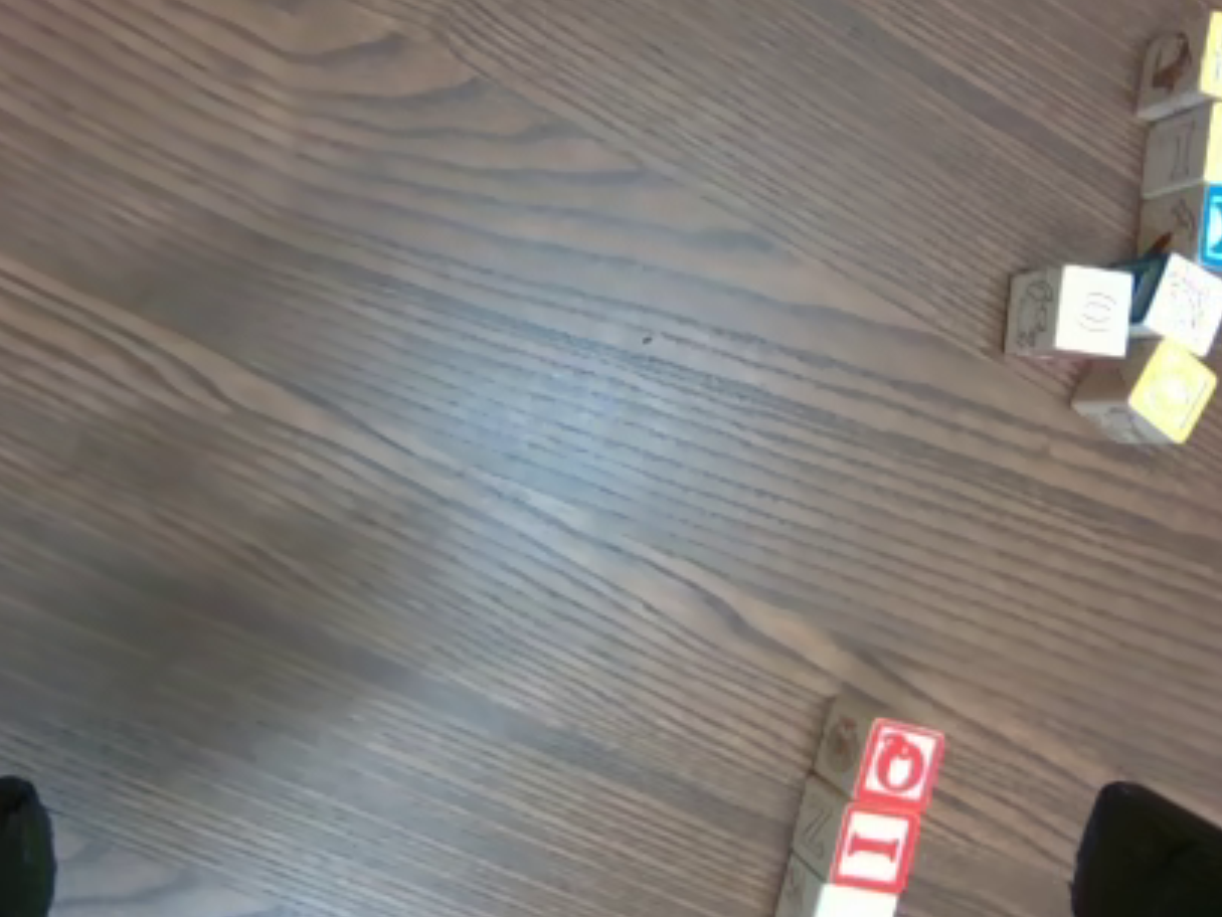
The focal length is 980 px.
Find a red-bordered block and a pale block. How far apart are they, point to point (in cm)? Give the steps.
Red-bordered block: pixel (903, 746), depth ≈ 34.5 cm
Pale block: pixel (1205, 64), depth ≈ 35.7 cm
Offset across the image ≈ 27.3 cm
Depth offset = 35.7 - 34.5 = 1.2 cm
Total distance = √(offset across the image² + depth offset²) = √(27.3² + 1.2²) = 27.3 cm
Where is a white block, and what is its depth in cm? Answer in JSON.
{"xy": [831, 915], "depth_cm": 34.3}
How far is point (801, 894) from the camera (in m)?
0.356
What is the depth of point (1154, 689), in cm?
40.4
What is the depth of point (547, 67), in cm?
33.5
